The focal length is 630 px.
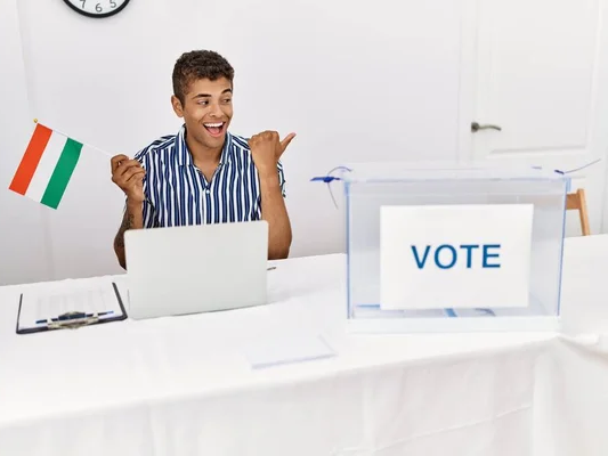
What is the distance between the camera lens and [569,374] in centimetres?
112

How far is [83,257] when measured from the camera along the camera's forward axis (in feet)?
8.26

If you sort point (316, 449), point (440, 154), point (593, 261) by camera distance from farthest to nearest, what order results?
point (440, 154) → point (593, 261) → point (316, 449)

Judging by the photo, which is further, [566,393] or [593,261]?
[593,261]

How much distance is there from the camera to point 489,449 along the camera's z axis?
1091mm

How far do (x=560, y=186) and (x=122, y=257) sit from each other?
45.9 inches

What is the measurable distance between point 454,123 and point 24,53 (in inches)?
72.2

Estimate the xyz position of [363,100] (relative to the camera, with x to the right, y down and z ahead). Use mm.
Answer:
(259, -555, 2769)

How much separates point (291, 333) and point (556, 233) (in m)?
0.51

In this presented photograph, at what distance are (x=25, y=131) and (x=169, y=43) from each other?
0.63 meters

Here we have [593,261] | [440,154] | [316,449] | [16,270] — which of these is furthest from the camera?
[440,154]

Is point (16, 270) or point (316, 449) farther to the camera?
point (16, 270)

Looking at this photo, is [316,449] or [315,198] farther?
[315,198]

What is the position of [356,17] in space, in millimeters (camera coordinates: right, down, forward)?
(224, -896, 2701)

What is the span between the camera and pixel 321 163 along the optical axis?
2773mm

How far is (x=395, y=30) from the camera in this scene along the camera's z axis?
277cm

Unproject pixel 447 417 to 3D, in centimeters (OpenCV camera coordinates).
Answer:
(24, 32, 107)

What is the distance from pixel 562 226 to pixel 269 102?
5.61 feet

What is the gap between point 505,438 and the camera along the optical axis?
1.10 meters

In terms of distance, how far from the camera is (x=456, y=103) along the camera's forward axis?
2927mm

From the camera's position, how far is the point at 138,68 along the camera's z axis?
244 centimetres

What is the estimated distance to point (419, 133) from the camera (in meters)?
2.89

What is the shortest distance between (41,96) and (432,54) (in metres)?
1.65
